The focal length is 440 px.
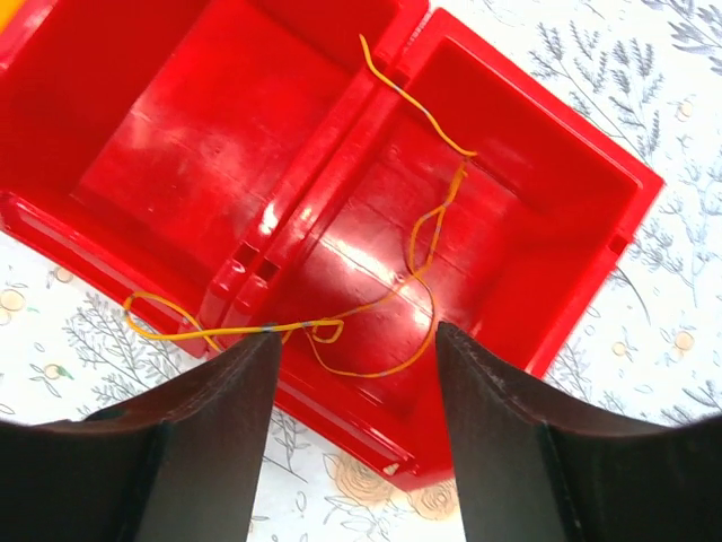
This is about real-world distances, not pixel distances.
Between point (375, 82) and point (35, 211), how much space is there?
15.4cm

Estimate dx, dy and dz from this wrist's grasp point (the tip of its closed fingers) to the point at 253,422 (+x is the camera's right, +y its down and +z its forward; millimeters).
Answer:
(-26, 18, -37)

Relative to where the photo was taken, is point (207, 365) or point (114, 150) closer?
point (207, 365)

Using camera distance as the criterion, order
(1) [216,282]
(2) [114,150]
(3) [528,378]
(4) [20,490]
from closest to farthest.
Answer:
1. (4) [20,490]
2. (3) [528,378]
3. (1) [216,282]
4. (2) [114,150]

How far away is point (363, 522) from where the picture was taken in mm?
249

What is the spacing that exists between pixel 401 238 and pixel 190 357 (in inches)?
5.19

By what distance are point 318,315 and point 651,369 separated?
204 mm

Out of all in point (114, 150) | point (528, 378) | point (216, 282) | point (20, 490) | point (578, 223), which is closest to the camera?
point (20, 490)

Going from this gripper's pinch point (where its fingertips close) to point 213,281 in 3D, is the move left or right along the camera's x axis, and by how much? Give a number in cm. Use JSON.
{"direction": "left", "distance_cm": 5.4}

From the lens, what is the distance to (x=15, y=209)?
189mm

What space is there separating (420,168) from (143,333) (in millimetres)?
171

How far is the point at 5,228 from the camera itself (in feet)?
0.64

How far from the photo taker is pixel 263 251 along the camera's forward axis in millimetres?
165

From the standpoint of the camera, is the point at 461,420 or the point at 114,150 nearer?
the point at 461,420

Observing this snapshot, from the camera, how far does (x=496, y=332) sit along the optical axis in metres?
0.21

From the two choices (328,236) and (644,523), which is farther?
(328,236)

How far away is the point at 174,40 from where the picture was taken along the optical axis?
0.758ft

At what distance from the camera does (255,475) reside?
11.6cm

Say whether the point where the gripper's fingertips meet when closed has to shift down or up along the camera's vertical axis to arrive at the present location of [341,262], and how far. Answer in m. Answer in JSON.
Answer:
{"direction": "up", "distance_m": 0.026}

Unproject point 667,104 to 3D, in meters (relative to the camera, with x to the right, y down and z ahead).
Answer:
(0.186, -0.104, 0.267)

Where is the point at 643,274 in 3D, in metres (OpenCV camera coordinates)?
(0.170, -0.001, 0.265)

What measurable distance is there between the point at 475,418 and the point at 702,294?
25.1cm

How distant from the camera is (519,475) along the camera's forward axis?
0.235 ft

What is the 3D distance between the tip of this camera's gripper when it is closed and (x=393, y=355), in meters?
0.10

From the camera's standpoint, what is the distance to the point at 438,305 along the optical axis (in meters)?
0.25

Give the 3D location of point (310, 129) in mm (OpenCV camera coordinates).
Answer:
(-28, -80, 243)

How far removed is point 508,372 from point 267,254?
9.9cm
